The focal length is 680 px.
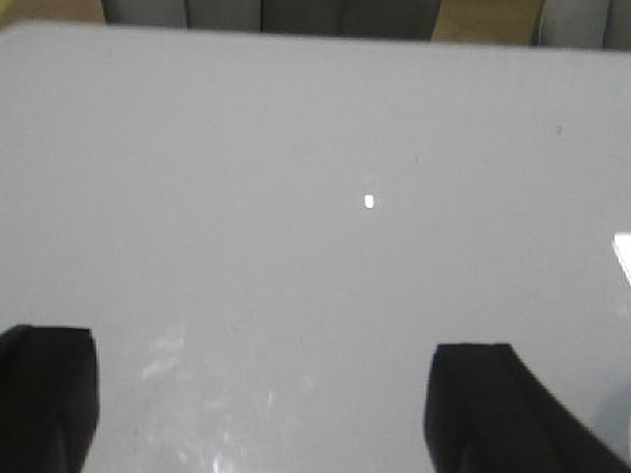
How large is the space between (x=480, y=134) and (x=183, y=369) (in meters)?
0.409

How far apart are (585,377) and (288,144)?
342mm

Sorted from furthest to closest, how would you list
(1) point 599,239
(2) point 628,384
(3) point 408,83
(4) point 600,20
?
(4) point 600,20, (3) point 408,83, (1) point 599,239, (2) point 628,384

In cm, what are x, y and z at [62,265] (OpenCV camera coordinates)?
(-19.6, 2.3, 52.0)

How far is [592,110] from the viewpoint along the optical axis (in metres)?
0.757

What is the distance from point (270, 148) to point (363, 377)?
0.284 metres

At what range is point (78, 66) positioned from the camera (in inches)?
30.28

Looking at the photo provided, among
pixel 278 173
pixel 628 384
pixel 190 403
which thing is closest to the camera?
pixel 190 403

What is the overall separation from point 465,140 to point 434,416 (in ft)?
2.029

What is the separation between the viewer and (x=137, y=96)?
0.727 metres

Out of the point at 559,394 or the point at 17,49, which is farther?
the point at 17,49

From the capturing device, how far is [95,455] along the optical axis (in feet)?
1.310

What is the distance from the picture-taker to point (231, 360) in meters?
0.460

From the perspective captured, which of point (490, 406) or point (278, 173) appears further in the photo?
point (278, 173)

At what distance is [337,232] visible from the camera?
0.573 m

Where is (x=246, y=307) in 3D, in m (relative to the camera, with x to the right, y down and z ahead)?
(-0.051, 0.052, 0.500)

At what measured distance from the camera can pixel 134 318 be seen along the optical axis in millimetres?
484

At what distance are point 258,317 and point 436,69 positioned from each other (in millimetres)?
445

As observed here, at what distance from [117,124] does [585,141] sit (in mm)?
471

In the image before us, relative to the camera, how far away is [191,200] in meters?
0.595

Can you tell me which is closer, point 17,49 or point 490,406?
point 490,406

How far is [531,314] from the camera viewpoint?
51.5cm

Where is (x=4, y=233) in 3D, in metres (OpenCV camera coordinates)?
(-0.253, -0.002, 0.545)
